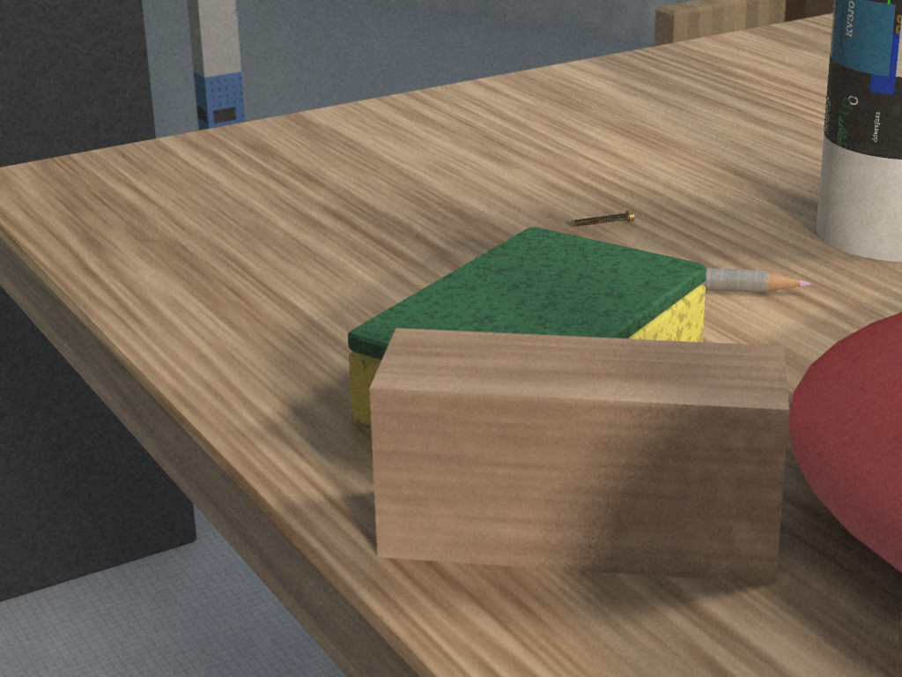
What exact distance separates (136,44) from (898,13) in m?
1.004

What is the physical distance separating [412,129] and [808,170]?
0.187 metres

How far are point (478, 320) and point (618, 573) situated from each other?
0.103 meters

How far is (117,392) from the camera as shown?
21.86 inches

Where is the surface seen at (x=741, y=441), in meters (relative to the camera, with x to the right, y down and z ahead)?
(0.071, 0.025, 0.396)

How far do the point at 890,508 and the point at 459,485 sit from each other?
0.112 metres

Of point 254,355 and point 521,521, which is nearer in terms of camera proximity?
point 521,521

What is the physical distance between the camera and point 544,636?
0.393 m

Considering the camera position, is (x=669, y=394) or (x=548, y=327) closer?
(x=669, y=394)

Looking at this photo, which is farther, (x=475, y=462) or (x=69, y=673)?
(x=69, y=673)

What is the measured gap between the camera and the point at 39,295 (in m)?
0.620

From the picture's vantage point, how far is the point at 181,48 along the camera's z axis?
3.524 m

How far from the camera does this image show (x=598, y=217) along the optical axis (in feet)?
2.108

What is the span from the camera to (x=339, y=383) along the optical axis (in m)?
0.521

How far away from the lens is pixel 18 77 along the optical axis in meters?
1.411

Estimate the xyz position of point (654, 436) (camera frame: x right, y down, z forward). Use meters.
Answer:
(0.051, 0.024, 0.399)

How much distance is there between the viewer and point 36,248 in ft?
2.082
